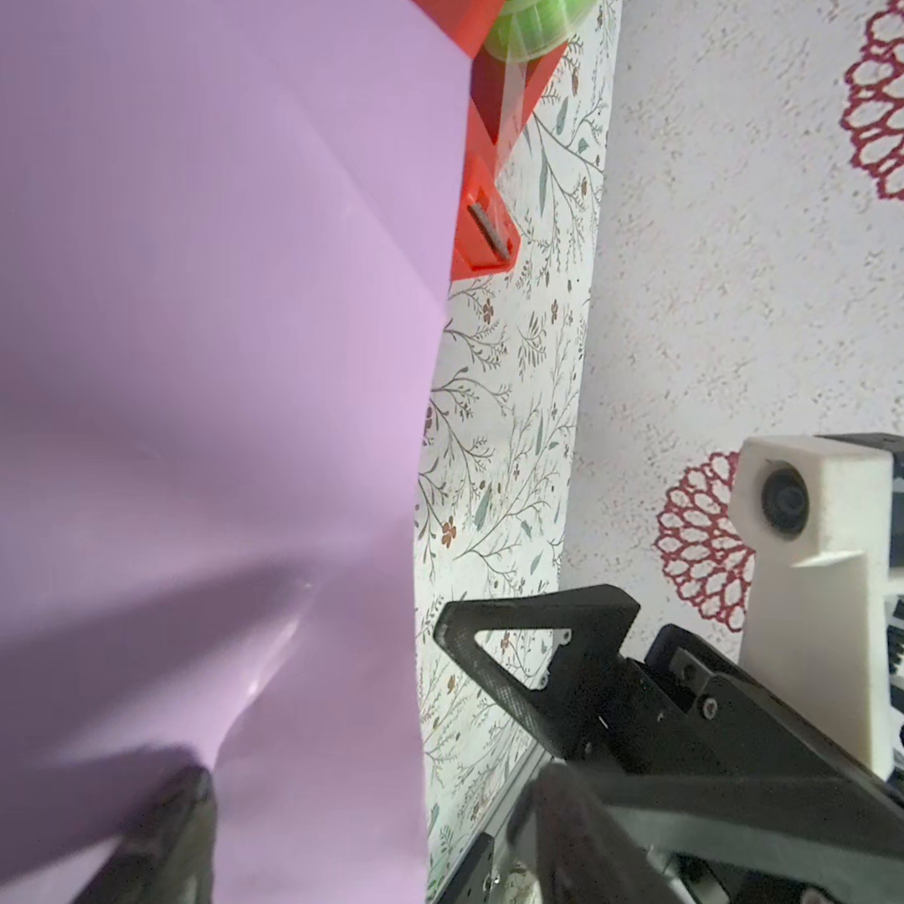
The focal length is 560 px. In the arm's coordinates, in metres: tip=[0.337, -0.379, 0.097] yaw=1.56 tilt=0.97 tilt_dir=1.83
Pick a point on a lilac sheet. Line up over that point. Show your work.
Lilac sheet: at (38, 236)
Where the gripper would land: (67, 622)
Error right in the picture ~ -0.036 m
Error up in the picture ~ 0.080 m
Picture right, in the arm's axes = (cos(yaw), sin(yaw)) = (cos(1.56), sin(1.56)) = (0.011, 1.000)
Picture up, in the arm's axes = (-sin(yaw), cos(yaw)) = (-1.000, 0.011)
Move = error right * picture right + error up * picture up = -0.036 * (0.011, 1.000) + 0.080 * (-1.000, 0.011) = (-0.080, -0.035) m
Target = tip + move = (0.337, -0.379) + (-0.080, -0.035) = (0.257, -0.414) m
Distance to move = sqrt((-0.080)**2 + (-0.035)**2) = 0.087 m
Lined up already (within 0.02 m)? 0.087 >= 0.02, so no
